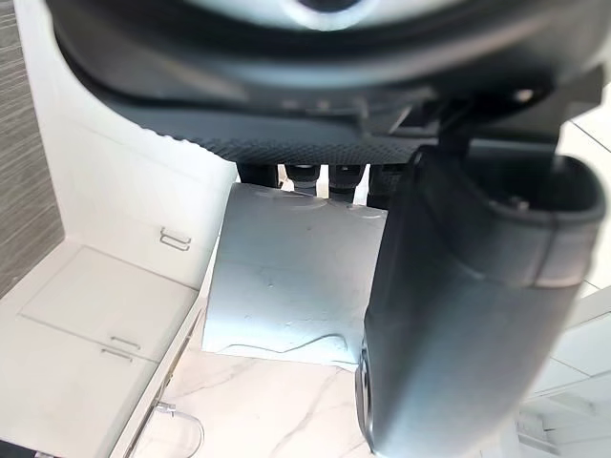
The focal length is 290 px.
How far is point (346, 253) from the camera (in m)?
0.11
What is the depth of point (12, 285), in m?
1.19
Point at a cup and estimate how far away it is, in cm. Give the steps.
Pixel: (292, 278)
Endpoints: (276, 359), (308, 197)
Span in pixels = sqrt((308 - 276)^2 + (359 - 197)^2) = 165 px
Actual span: about 6.2 cm
Depth = focal length * actual span / span in pixels = 290 * 6.2 / 165 = 10.9 cm
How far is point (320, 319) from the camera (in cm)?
10.2
